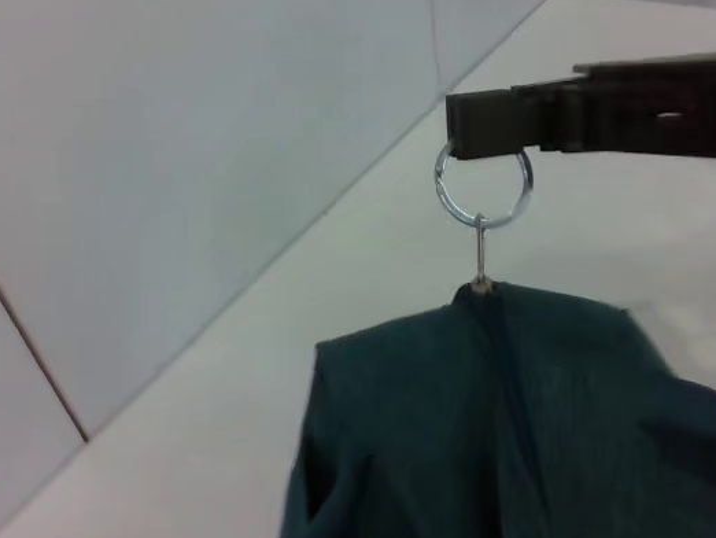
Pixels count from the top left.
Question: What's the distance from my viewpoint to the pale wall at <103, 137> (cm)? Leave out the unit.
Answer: 41

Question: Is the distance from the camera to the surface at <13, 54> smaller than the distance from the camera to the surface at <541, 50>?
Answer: yes

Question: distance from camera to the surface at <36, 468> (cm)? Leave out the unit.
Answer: 45

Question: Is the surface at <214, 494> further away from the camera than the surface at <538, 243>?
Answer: no

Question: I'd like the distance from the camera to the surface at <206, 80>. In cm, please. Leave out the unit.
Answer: 46

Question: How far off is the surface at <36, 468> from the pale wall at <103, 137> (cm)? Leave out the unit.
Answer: 18

